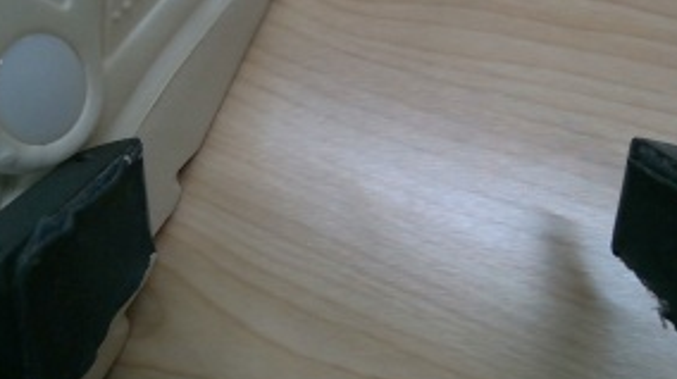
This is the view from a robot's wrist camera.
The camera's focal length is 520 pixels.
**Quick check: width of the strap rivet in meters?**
0.013 m.

